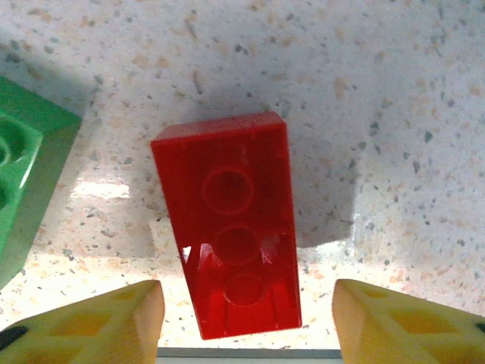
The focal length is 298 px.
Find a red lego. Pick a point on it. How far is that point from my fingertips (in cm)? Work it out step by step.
Where the fingertips would meet: pixel (248, 295), depth ≈ 9.3 cm
Red lego: pixel (227, 227), depth ≈ 8.1 cm
Forward = object depth − fingertip depth = 8.1 − 9.3 = -1.2 cm
Right of the fingertips ≈ -0.6 cm
Down from the fingertips ≈ -2.3 cm
Straight-line distance = √(forward² + right² + down²) = √((-1.2)² + (-0.6)² + (-2.3)²) = 2.7 cm
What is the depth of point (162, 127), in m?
0.088
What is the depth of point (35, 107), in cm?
7.6
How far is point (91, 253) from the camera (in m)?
0.105
